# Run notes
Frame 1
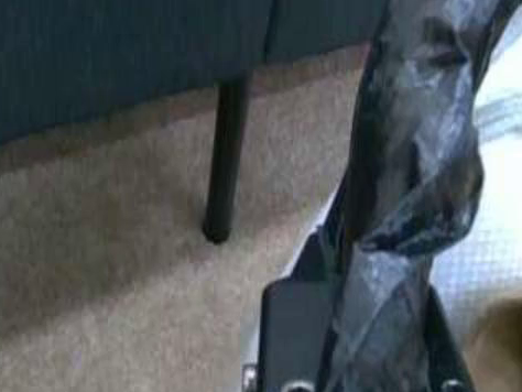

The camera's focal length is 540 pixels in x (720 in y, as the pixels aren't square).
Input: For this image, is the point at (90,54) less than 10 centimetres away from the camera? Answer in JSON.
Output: {"answer": false}
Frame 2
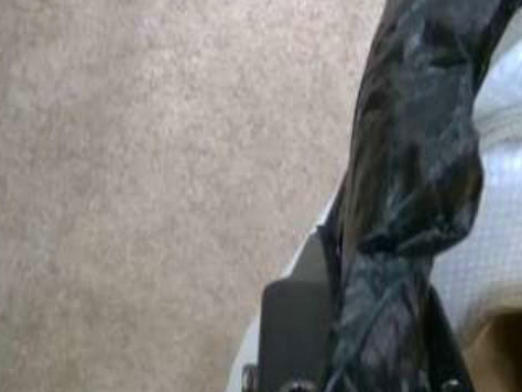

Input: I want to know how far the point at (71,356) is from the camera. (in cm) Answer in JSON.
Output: {"answer_cm": 43.3}
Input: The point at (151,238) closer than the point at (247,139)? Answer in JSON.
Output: {"answer": true}
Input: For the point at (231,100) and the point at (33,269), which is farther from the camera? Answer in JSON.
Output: {"answer": "point at (231,100)"}
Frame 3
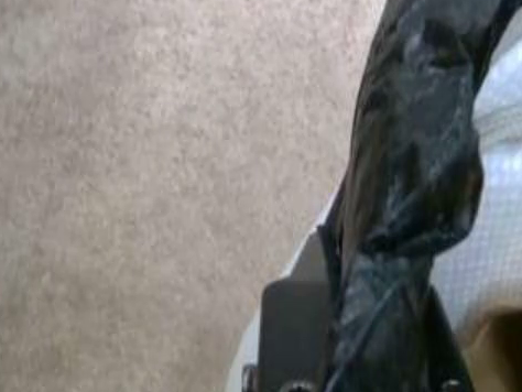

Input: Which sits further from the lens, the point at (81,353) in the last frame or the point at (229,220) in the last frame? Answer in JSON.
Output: {"answer": "point at (229,220) in the last frame"}
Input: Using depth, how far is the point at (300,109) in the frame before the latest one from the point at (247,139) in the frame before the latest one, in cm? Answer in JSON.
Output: {"answer_cm": 7.2}
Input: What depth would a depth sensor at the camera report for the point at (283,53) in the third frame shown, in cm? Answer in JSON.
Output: {"answer_cm": 61.3}
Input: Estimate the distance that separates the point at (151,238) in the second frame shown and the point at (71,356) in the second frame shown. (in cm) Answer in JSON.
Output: {"answer_cm": 10.7}
